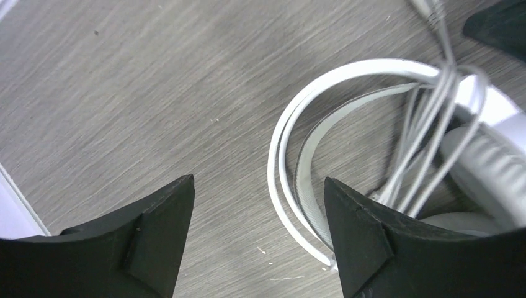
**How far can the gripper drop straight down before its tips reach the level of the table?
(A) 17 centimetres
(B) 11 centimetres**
B

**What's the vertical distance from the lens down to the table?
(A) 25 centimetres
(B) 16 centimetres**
A

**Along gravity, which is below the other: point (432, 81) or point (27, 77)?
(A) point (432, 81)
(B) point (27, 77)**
B

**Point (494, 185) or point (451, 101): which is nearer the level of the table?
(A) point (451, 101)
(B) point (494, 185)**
A

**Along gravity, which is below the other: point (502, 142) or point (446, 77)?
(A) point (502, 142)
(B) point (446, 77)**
B

